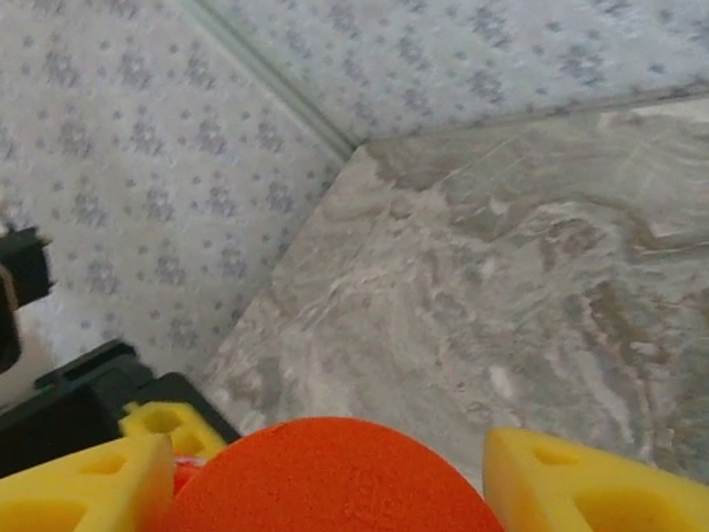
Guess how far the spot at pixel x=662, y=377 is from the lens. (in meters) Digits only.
0.35
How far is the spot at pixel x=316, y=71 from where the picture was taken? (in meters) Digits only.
0.79
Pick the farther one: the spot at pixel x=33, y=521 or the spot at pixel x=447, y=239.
spot at pixel x=447, y=239
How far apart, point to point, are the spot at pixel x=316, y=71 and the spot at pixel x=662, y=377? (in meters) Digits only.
0.59
